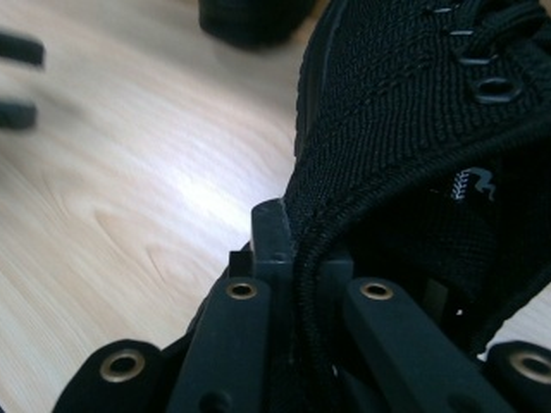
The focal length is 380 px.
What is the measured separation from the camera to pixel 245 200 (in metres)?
0.263

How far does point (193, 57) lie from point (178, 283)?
0.679 ft

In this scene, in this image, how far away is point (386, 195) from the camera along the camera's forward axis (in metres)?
0.079

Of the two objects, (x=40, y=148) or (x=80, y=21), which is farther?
(x=80, y=21)

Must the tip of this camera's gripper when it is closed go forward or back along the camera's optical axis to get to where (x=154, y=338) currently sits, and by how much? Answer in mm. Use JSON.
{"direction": "forward", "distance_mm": 116}

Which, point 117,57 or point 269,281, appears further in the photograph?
point 117,57

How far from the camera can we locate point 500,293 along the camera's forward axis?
0.338 feet

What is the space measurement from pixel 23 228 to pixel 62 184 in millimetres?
44

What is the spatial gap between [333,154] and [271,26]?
0.239 metres

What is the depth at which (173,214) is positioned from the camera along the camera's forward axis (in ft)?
0.872

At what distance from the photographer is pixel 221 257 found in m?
0.246

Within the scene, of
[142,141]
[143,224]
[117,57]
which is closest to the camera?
[143,224]

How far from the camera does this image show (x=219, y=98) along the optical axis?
308 mm

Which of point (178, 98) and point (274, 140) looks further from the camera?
point (178, 98)

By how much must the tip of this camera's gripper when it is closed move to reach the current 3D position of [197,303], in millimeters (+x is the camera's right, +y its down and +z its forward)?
(-52, 55, 122)

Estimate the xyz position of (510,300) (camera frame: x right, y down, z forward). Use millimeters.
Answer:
(61, 24, 100)

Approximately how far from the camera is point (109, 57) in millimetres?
353

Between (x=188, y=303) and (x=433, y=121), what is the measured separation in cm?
19.5

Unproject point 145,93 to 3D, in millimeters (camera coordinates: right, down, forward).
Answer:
(-115, -100, 324)

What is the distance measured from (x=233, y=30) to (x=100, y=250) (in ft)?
0.640

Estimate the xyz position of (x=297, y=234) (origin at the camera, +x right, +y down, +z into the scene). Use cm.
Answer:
(0.5, 0.7, 8.7)

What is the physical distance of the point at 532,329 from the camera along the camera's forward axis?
0.206m

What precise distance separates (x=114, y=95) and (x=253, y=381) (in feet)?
1.104

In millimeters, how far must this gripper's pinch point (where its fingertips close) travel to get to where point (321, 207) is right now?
28

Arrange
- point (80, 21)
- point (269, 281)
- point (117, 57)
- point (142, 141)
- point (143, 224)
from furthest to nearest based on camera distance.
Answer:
point (80, 21) → point (117, 57) → point (142, 141) → point (143, 224) → point (269, 281)

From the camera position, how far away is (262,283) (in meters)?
0.074

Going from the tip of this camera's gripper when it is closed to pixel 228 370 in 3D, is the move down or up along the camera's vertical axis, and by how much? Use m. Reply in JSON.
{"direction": "down", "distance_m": 0.017}
